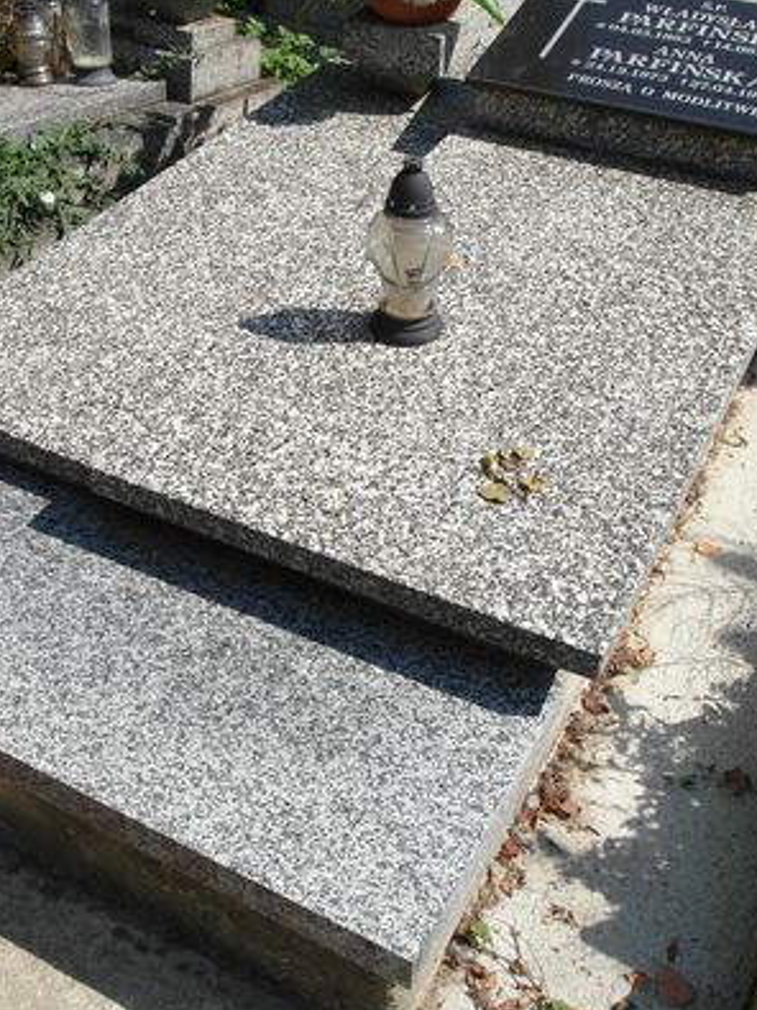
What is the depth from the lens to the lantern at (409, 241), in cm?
167.6
